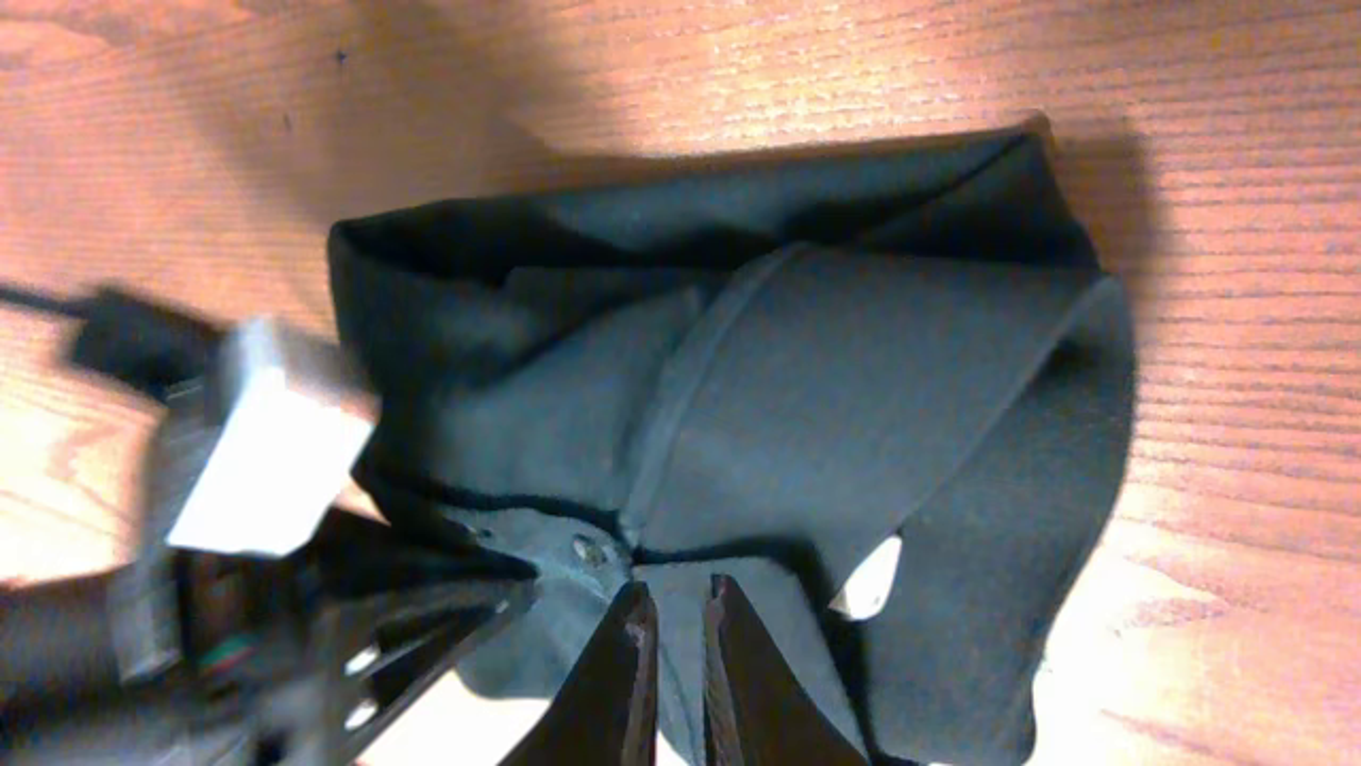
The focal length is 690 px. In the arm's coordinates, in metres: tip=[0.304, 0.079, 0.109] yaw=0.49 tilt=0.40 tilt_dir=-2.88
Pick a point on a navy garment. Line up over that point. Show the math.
Navy garment: pixel (738, 371)
Spot straight below the gripper: (791, 447)
Gap right in the image ~ -0.014 m
Gap up in the image ~ 0.014 m
Image right, in the arm's axes = (cos(yaw), sin(yaw)) = (cos(0.49), sin(0.49)) = (0.882, 0.471)
Image up, in the arm's axes = (-sin(yaw), cos(yaw)) = (-0.471, 0.882)
Move = gap right * image right + gap up * image up = -0.014 * (0.882, 0.471) + 0.014 * (-0.471, 0.882) = (-0.019, 0.006) m
Target = tip + move = (0.304, 0.079) + (-0.019, 0.006) = (0.285, 0.085) m
Length of the move = sqrt((-0.019)**2 + 0.006**2) = 0.01992 m
Lined up already (within 0.02 m)? 0.01992 < 0.02, so yes
